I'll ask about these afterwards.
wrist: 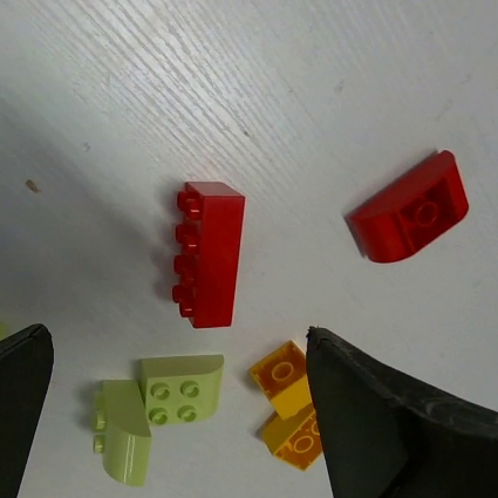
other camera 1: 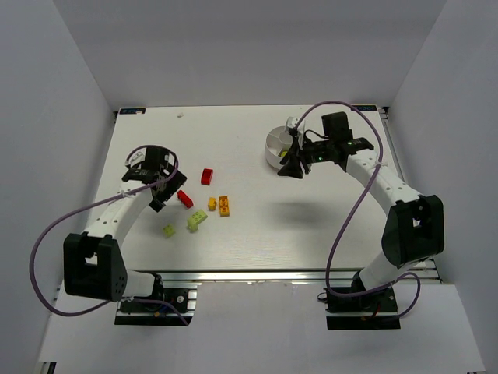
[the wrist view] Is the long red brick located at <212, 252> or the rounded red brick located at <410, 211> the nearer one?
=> The long red brick is closer to the camera.
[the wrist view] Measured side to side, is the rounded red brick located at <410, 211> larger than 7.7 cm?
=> no
